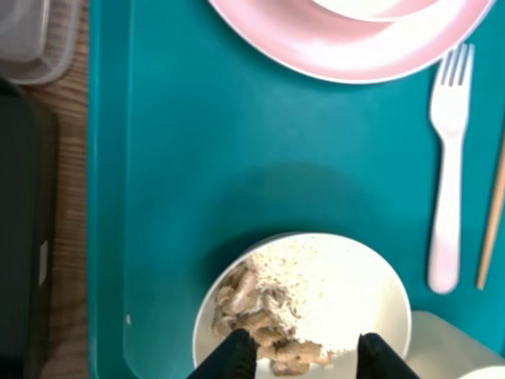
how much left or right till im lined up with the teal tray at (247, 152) Should be 3.4 cm to the left.
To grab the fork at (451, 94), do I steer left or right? For the fork at (451, 94), it's right.
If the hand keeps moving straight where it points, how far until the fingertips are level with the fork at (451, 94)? 17.1 cm in the pointing direction.
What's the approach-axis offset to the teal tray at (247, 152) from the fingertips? Something like 14.5 cm.
